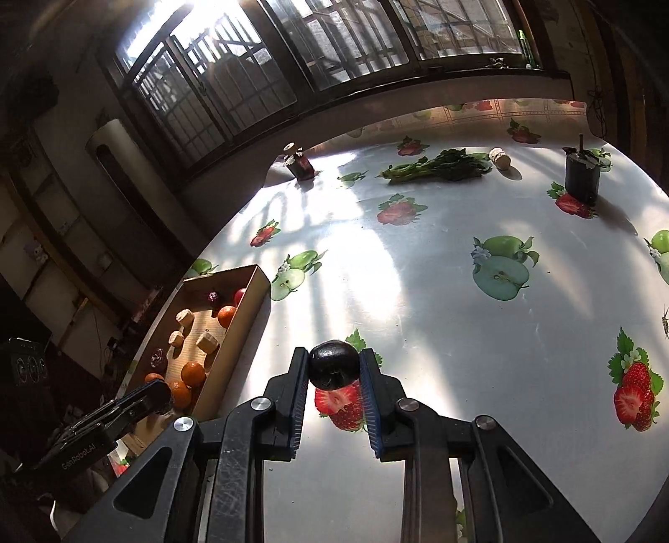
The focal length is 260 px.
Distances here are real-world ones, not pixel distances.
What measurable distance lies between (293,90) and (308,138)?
13.10 inches

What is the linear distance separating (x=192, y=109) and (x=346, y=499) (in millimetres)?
2256

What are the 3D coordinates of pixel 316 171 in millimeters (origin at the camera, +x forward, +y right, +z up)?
(628, -38, 309)

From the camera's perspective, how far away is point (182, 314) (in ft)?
1.244

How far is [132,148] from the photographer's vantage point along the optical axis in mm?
1275

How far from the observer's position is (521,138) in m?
0.350

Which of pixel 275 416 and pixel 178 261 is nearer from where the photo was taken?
pixel 275 416

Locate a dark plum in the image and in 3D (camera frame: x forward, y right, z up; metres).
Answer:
(333, 364), at (0.112, 0.001, -0.034)

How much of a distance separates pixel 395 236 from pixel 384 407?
27.0 cm

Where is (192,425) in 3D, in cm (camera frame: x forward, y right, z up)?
(6.4, -4.3, -4.3)

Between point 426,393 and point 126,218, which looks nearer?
point 426,393

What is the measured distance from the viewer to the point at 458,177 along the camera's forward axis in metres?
0.340

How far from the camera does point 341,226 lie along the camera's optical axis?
15.13 inches

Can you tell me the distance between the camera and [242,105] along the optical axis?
134.4cm

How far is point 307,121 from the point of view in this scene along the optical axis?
1.145 m

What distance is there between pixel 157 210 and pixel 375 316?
6.429 ft

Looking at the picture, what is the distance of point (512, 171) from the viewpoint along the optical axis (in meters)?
0.303

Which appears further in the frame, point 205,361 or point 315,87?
point 315,87
